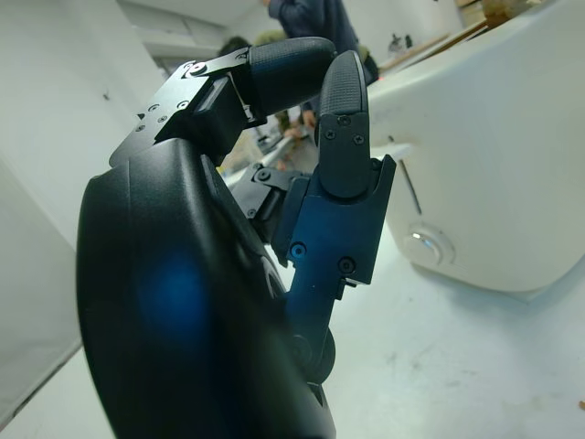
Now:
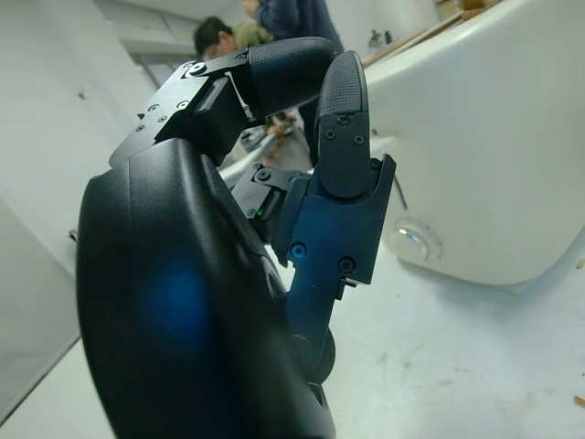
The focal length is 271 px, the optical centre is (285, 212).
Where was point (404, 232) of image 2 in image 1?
[418, 237]
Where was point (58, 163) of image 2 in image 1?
[81, 160]
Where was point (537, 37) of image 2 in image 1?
[553, 50]
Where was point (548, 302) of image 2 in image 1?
[559, 310]
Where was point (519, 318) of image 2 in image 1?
[529, 325]
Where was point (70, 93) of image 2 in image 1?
[94, 94]
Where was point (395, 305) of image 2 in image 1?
[406, 307]
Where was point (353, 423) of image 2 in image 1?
[360, 419]
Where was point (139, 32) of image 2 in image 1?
[162, 35]
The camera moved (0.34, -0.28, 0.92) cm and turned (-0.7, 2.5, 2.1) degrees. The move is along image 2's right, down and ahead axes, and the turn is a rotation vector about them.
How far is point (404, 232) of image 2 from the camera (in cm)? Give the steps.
In image 1: (418, 237)
Lens distortion: small
Corrected for the turn = (418, 237) rotated by (0.7, -2.5, -2.1) degrees = (404, 229)
Disparity in y = 229 - 232 = -3 px, too small to triangulate
Estimated depth ~ 20.5 cm
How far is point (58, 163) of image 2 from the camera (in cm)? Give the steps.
In image 1: (81, 160)
Lens distortion: small
Corrected for the turn = (81, 160) rotated by (0.7, -2.5, -2.1) degrees = (59, 163)
Disparity in x = 59 - 58 = 1 px, too small to triangulate
Estimated depth ~ 165.2 cm
